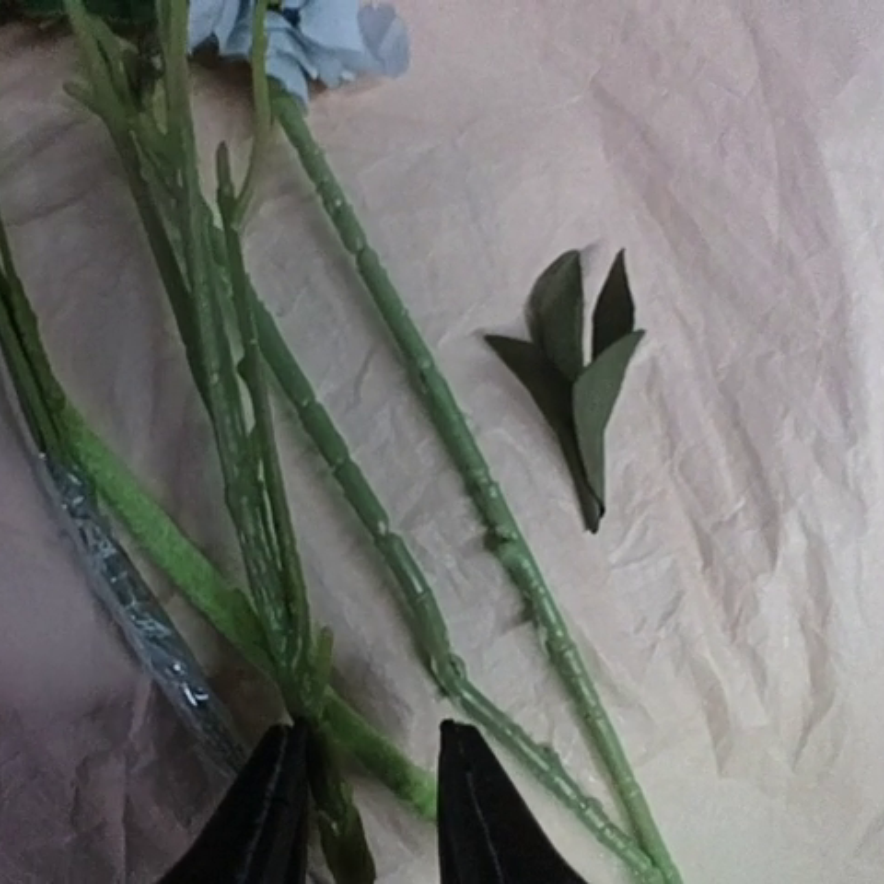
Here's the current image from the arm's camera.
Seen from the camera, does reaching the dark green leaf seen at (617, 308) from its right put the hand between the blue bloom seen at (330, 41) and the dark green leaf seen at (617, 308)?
No.
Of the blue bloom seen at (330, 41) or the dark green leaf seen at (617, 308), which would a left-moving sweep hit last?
The blue bloom.
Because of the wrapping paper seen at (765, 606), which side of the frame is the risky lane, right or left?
Right.
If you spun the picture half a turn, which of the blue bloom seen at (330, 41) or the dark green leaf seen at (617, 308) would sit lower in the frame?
The blue bloom.
